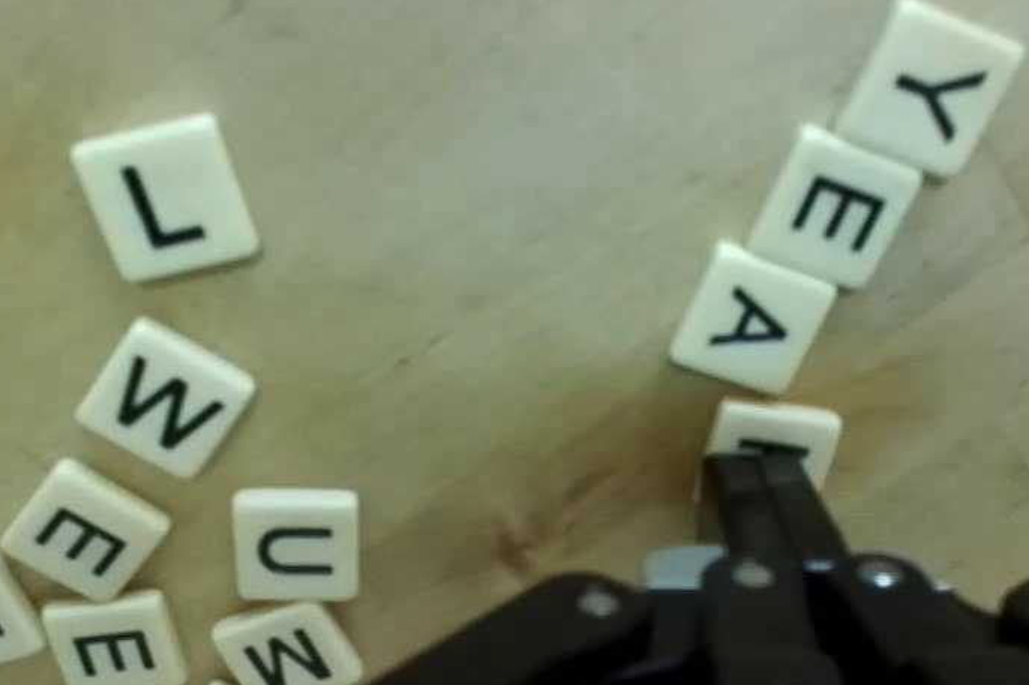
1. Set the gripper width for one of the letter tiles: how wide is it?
1.9 centimetres
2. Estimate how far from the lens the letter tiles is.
15.6 centimetres
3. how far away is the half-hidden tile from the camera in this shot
17.0 centimetres
